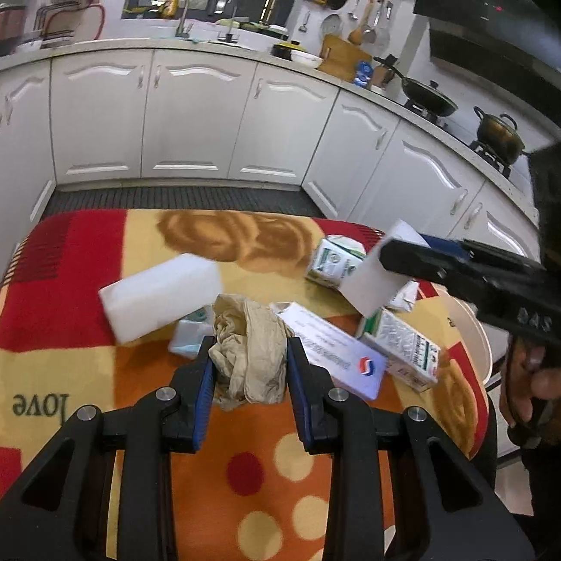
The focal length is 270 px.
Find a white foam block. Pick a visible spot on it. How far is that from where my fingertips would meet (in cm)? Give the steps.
Where the fingertips would meet: pixel (250, 351), depth: about 13.1 cm
White foam block: pixel (152, 298), depth: about 17.3 cm
Forward = object depth - fingertip depth = 17.3 - 13.1 = 4.2 cm
Right of the fingertips: about -6.7 cm
Down from the fingertips: about -2.3 cm
Distance = sqrt(forward^2 + right^2 + down^2) = sqrt(4.2^2 + (-6.7)^2 + (-2.3)^2) = 8.2 cm
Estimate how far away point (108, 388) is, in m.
0.166
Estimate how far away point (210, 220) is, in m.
0.322
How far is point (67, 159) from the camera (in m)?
0.946
